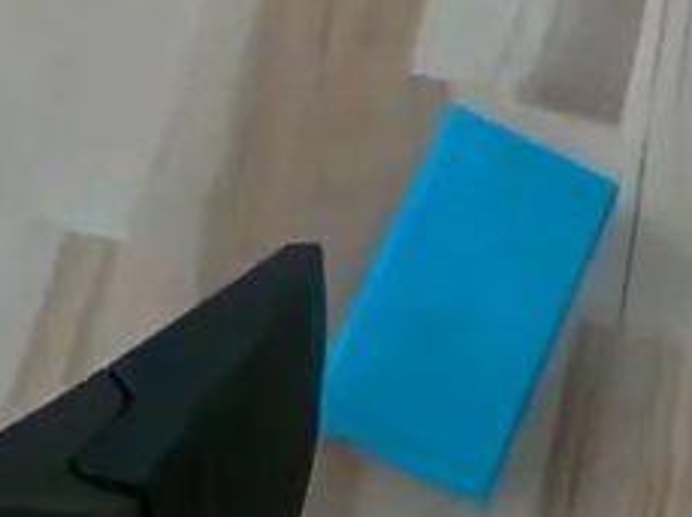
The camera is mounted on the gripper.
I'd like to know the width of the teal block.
Around 36 millimeters, I'd say.
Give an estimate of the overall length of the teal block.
Around 72 millimeters long.
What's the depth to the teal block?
Its depth is about 172 millimeters.
